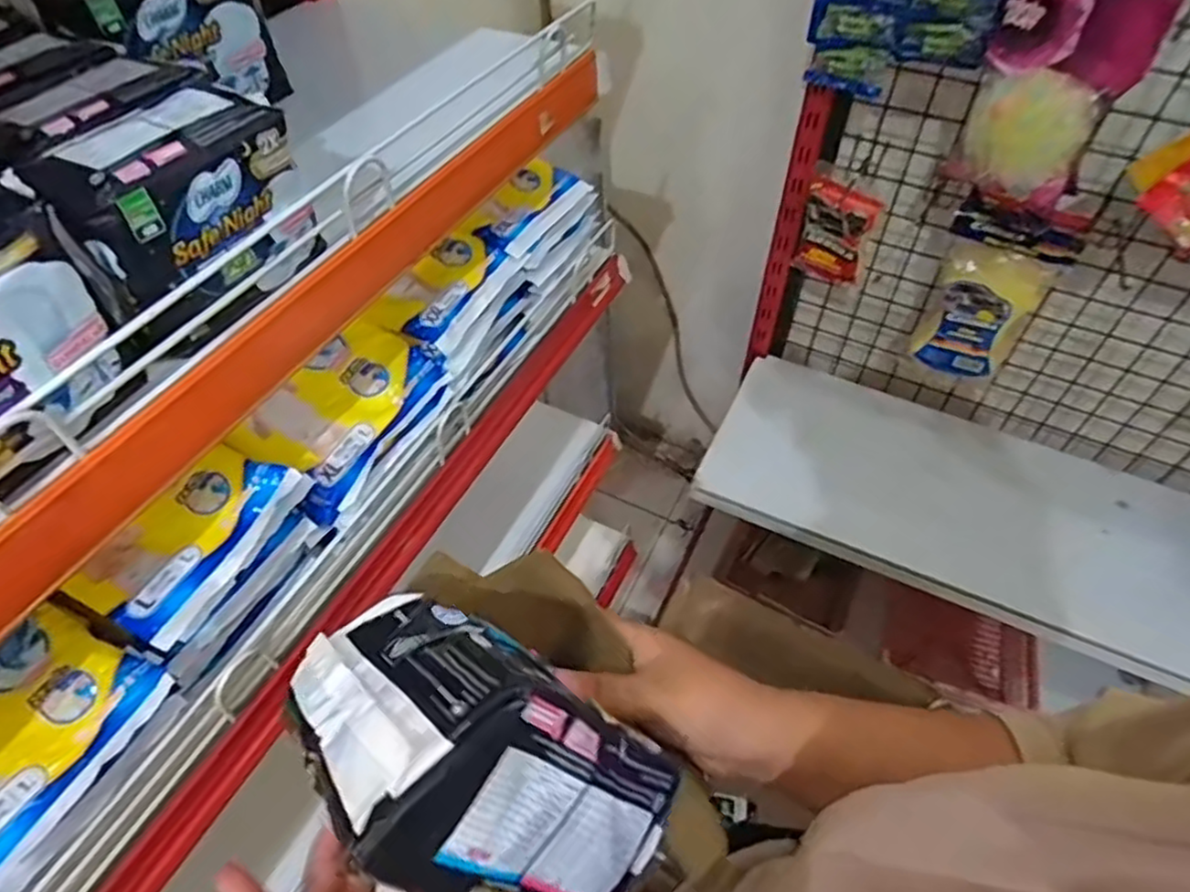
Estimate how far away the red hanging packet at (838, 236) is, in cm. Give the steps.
Edge pixels: (851, 186), (816, 278)
Actual size ≈ 14.0 cm
Apparent size = sqrt((851 - 816)^2 + (278 - 186)^2) = 98 px
Focal length ≈ 710 px
Distance from the camera = focal length * actual size / apparent size = 710 * 14.0 / 98 = 101.4 cm
